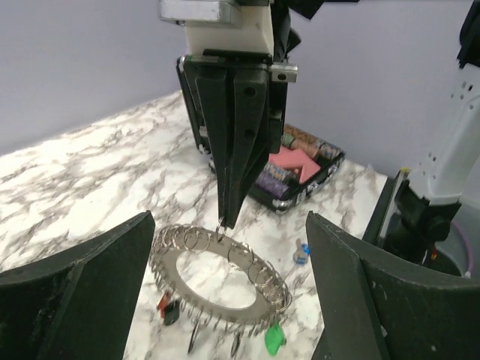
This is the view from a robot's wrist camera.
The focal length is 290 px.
Query: lateral offset of the green key @ (275, 339) from the gripper fingers?
Result: right by 4.9 cm
